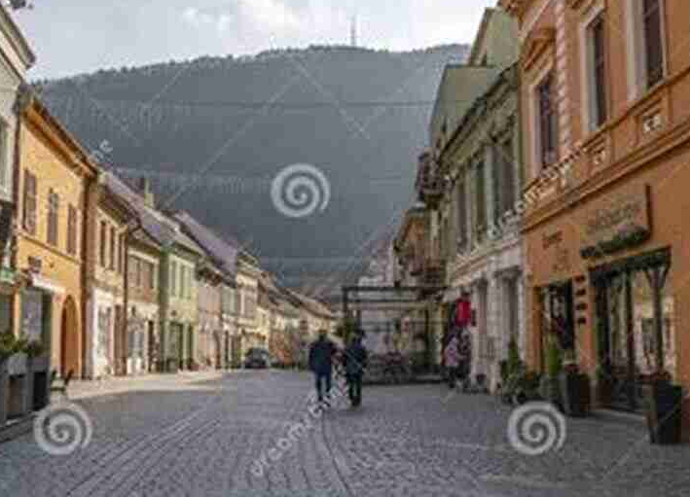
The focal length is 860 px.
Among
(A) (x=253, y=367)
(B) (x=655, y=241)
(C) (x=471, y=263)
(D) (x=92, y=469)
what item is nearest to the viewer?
(D) (x=92, y=469)

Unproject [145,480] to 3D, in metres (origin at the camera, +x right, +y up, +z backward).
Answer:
(-2.03, -2.37, -8.65)

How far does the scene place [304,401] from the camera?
825 inches

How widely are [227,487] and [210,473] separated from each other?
3.24 ft

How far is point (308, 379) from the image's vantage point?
36.5 meters

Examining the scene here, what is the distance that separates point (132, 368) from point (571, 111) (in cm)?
2863

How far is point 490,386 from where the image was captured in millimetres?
22369

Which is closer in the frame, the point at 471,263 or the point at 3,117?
the point at 3,117

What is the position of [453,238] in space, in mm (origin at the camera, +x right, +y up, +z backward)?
(3704, 320, -29561)

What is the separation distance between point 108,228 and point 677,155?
29592 mm

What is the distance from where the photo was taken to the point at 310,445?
37.7ft

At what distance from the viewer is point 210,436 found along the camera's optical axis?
504 inches

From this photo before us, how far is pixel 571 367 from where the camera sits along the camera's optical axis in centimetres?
1544

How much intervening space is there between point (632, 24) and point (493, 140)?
9.67 metres

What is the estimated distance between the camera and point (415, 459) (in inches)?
394

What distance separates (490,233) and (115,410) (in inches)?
429

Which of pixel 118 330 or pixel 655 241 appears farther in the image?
pixel 118 330

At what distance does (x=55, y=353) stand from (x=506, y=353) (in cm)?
1608

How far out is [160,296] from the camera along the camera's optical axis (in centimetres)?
4651

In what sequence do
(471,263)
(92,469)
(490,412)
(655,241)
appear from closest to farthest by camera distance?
(92,469), (655,241), (490,412), (471,263)

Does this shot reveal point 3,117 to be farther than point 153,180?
No

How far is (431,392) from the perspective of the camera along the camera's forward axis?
77.7 ft

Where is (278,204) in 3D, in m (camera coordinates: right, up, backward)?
(-6.00, 3.92, -77.82)
